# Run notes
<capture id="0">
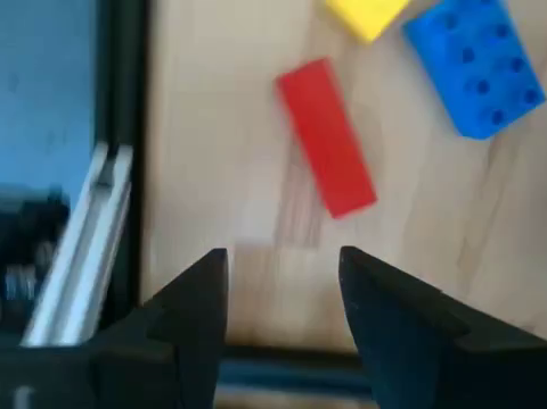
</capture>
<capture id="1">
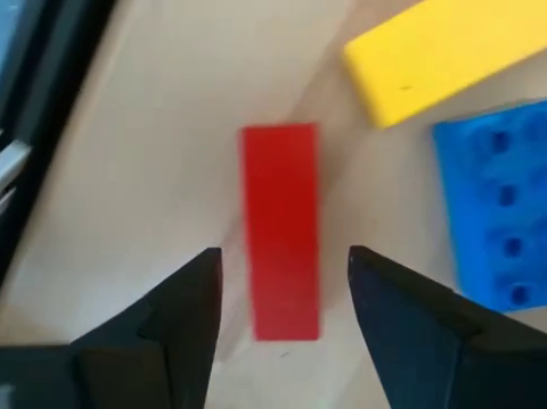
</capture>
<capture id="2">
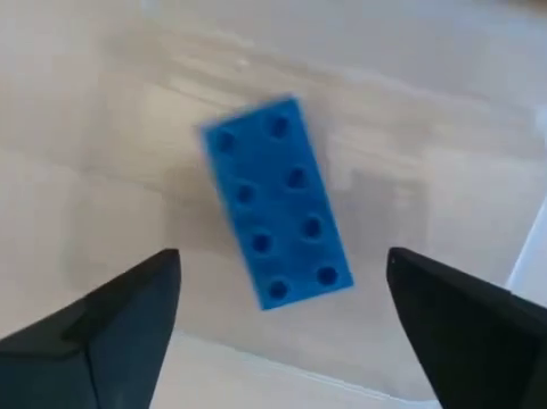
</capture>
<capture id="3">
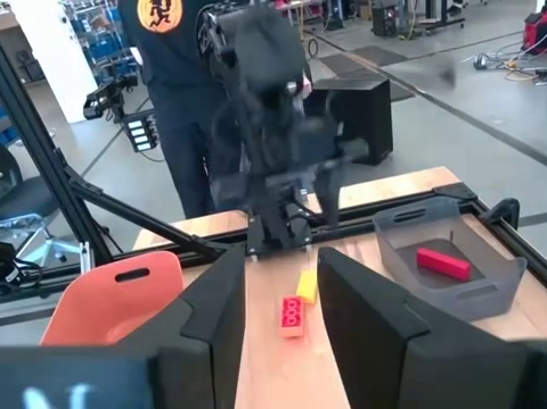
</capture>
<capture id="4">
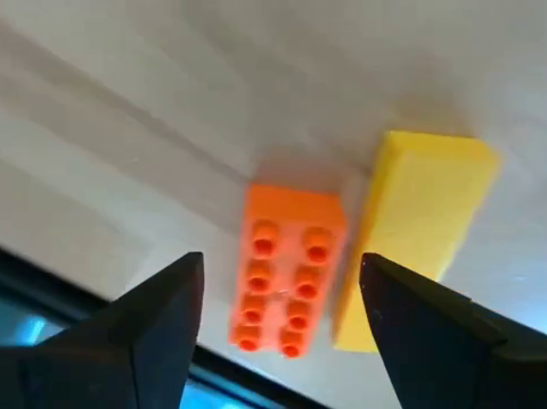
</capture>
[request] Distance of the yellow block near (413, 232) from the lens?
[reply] It's roughly 11 cm from the lens.
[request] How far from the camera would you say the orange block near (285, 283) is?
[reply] The orange block near (285, 283) sits about 12 cm away.
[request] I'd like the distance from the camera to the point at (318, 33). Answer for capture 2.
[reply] The point at (318, 33) sits about 13 cm away.
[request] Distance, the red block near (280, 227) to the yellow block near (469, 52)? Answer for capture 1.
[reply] Straight line: 7 cm.
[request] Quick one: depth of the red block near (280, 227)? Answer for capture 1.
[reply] It's about 12 cm away.
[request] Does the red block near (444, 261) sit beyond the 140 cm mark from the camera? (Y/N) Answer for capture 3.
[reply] N
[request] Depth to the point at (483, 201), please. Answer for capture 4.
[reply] The depth is 12 cm.
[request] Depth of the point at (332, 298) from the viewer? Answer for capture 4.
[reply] About 14 cm from the camera.
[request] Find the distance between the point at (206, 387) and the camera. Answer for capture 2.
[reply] The point at (206, 387) sits about 15 cm away.
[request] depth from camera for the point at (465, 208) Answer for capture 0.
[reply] The depth is 20 cm.
